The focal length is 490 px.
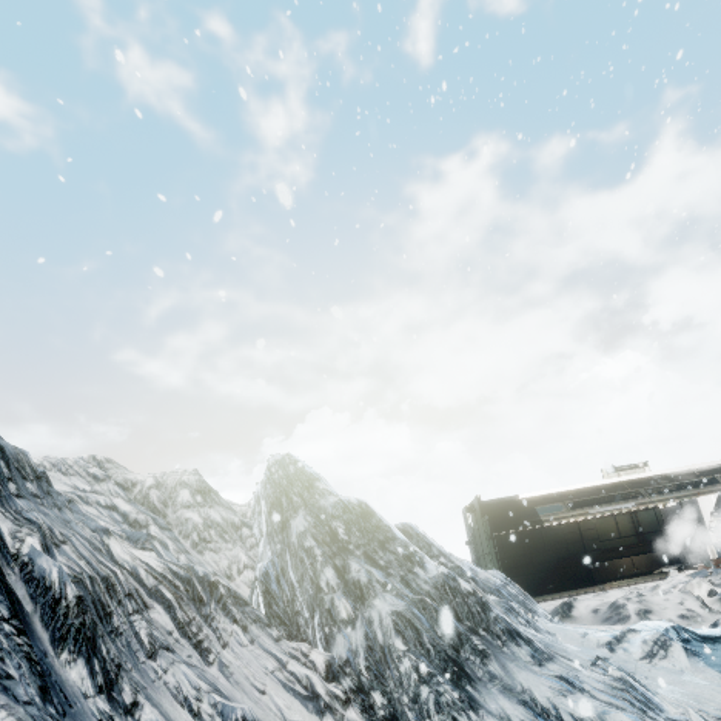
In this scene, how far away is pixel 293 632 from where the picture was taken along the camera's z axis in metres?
7.00

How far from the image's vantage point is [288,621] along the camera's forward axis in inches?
282

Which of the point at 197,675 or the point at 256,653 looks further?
the point at 256,653

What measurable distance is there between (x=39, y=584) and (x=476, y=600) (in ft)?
16.3

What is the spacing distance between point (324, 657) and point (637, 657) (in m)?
4.51

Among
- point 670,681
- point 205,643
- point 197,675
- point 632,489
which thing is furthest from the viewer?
point 632,489

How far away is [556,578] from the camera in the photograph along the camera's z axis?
18542mm

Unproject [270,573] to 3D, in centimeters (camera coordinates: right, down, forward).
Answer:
(-143, 353, 780)

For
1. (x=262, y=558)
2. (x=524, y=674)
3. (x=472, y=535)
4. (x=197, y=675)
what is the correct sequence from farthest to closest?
(x=472, y=535) > (x=262, y=558) > (x=524, y=674) > (x=197, y=675)

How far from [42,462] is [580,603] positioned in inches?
590

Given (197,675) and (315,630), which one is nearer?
(197,675)

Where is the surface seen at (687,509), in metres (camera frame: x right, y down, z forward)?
(13.87, 6.43, 18.92)

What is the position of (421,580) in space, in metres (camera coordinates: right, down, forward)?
(0.90, 3.24, 6.75)

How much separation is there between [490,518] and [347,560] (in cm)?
1470

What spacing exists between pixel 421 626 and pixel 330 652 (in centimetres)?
131

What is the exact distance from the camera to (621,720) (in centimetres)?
421

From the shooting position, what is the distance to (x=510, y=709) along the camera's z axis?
486cm

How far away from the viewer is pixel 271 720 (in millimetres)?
4339

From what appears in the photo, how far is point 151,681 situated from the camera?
12.3 feet

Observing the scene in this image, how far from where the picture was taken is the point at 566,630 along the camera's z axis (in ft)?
24.2

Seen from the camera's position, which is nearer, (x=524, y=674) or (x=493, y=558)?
(x=524, y=674)

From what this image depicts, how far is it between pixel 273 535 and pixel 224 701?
4.47 metres

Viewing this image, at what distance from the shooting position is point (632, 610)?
41.8 feet
